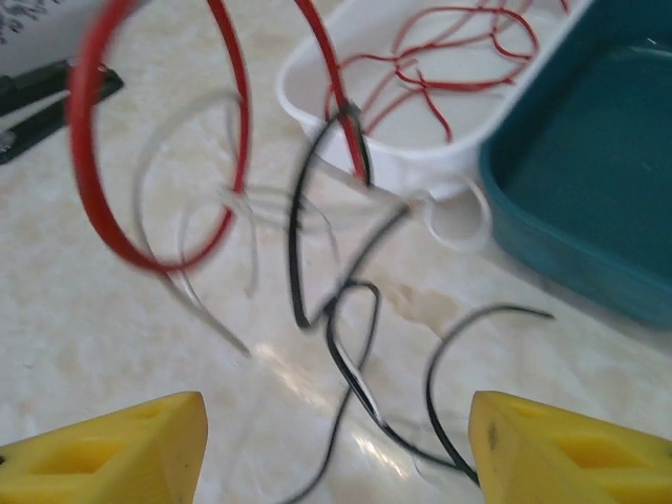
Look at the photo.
the spot at pixel (196, 308) range from camera	29.4cm
the spot at pixel (202, 92) range from camera	41.1cm
the spot at pixel (479, 300) range from camera	25.6cm
the spot at pixel (526, 207) range from camera	27.6cm
